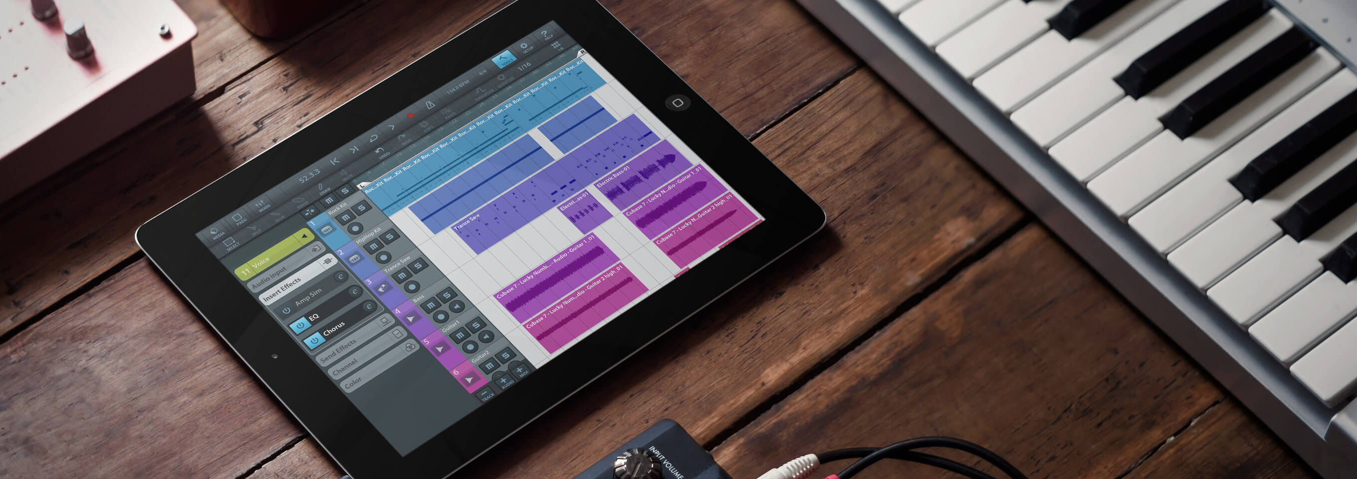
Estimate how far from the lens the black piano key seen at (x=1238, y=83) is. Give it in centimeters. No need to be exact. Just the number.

76

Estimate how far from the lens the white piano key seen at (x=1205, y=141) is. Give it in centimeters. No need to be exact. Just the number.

75

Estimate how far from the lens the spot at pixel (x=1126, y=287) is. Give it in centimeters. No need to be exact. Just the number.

77

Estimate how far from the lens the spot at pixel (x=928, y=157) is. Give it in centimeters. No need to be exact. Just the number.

81

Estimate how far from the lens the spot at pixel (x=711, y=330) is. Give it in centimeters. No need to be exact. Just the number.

76

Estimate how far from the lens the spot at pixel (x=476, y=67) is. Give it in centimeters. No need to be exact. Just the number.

79

